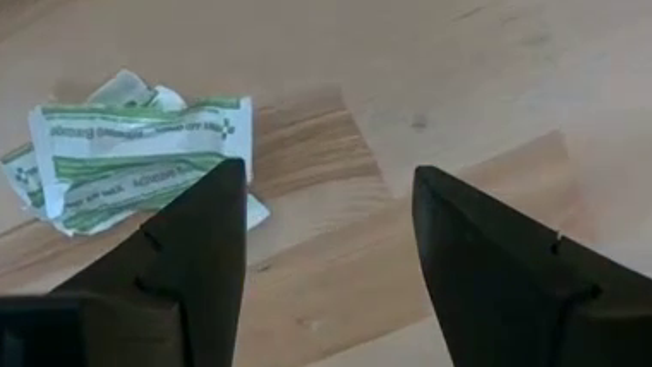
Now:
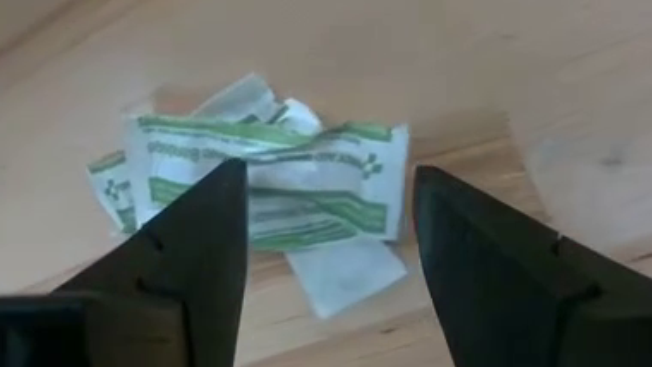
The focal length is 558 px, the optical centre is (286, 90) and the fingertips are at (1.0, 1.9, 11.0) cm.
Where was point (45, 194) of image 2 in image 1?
out of view
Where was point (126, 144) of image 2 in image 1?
[30, 134]
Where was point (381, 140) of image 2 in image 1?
[233, 108]
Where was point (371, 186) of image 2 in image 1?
[228, 144]
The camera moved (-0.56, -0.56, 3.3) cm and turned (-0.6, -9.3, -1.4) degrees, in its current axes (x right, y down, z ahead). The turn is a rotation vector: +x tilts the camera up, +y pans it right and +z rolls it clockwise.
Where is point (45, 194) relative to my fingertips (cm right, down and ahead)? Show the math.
Same point in image 1: out of view, so can't triangulate
Estimated depth ≈ 13.7 cm
Right of the camera = (x − centre x) × depth ÷ focal length = (45 − 286) × 13.7 ÷ 558 = -5.9 cm
Down from the camera = (y − centre y) × depth ÷ focal length = (194 − 90) × 13.7 ÷ 558 = 2.6 cm
From the fingertips = (right, down, depth) − fingertips = (-5.9, 2.6, 13.7) − (1.0, 1.9, 11.0) = (-6.9, 0.7, 2.7) cm
Is that point where the fingertips would close? no
